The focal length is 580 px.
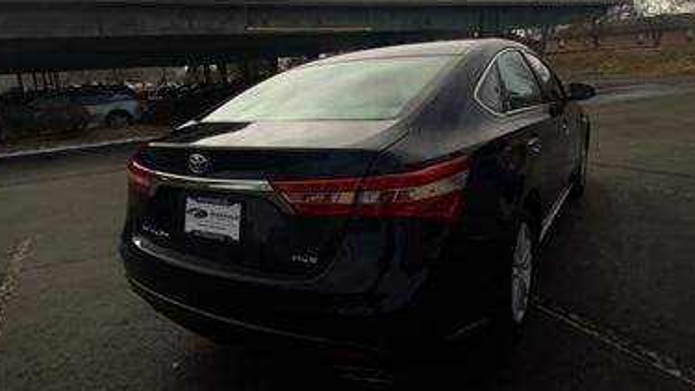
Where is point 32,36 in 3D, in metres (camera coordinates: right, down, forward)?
(-9.33, -4.72, 16.95)

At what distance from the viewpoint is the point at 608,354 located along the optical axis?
2954 mm

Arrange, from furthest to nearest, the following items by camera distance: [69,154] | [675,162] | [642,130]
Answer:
[69,154] → [642,130] → [675,162]

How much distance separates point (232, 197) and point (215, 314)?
0.48 meters

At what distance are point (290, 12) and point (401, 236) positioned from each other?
22.2 m

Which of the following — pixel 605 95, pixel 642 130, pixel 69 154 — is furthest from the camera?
pixel 605 95

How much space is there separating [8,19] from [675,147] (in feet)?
55.5

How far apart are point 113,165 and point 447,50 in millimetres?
8658

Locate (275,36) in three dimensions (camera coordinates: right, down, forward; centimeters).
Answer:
(-300, -659, 2388)

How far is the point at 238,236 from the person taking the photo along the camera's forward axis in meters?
2.29

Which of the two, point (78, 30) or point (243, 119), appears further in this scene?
point (78, 30)

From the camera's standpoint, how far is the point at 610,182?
262 inches

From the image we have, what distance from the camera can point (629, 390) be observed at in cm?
266

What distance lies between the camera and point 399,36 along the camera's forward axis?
30822 mm

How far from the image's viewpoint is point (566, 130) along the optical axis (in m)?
4.47

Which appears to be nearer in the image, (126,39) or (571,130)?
(571,130)

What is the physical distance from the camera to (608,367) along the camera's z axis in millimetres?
2835

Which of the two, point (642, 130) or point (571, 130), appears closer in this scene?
point (571, 130)

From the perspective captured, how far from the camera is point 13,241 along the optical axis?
5.66 metres

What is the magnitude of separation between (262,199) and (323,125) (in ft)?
1.62

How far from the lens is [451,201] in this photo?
2201 mm

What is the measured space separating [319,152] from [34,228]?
5123 millimetres

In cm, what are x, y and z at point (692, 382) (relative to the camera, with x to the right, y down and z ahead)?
(155, 84, 270)
